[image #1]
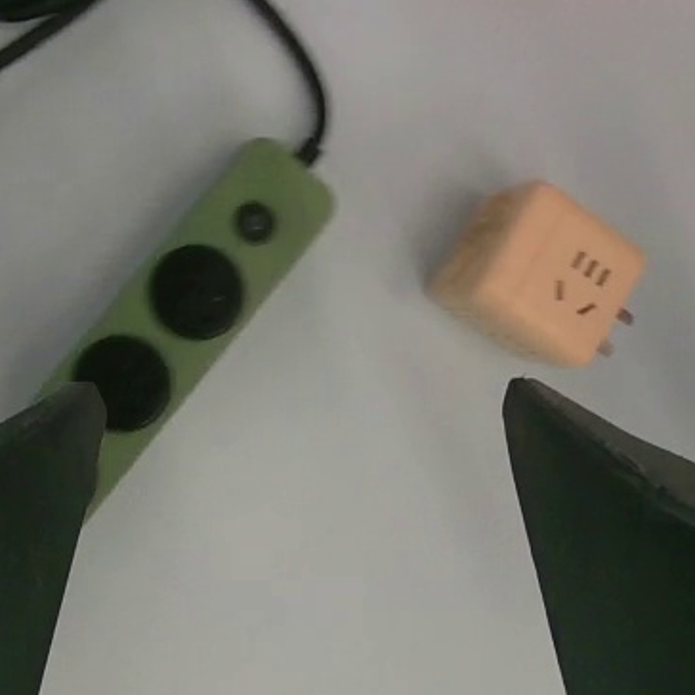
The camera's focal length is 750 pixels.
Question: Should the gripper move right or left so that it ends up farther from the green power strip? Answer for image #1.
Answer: right

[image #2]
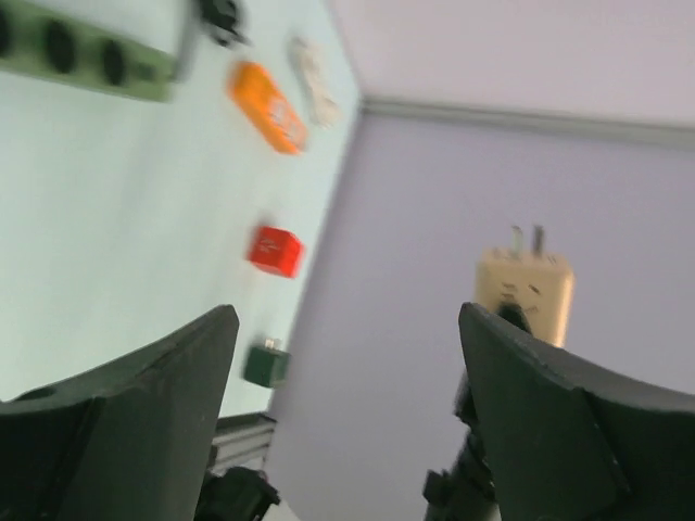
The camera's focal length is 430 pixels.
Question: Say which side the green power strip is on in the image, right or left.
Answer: left

